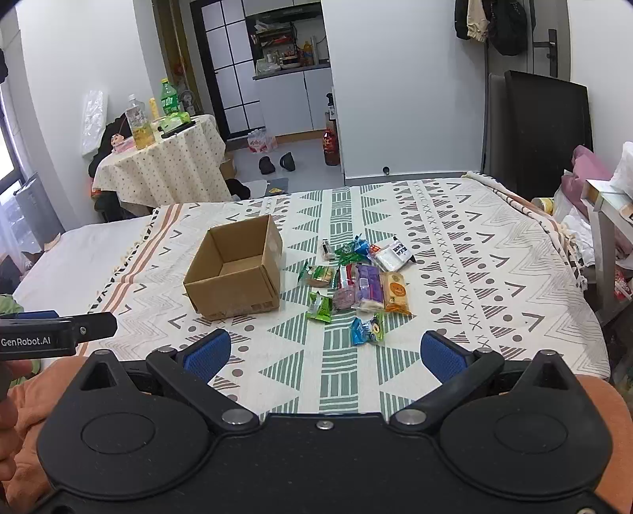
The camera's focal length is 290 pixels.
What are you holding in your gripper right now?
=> Nothing
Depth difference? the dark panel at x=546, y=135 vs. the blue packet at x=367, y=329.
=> Around 19.9cm.
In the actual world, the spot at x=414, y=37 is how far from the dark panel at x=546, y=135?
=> Around 104.9cm.
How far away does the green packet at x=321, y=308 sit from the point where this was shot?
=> Around 49.0cm.
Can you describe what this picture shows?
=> A black gripper with blue pads faces a bed with a patterned cover, on which an open box and a pile of colourful packets sit, with a small round table and a kitchen area in the background.
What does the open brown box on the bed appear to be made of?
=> Cardboard
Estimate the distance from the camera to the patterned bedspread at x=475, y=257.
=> Around 54.7cm.
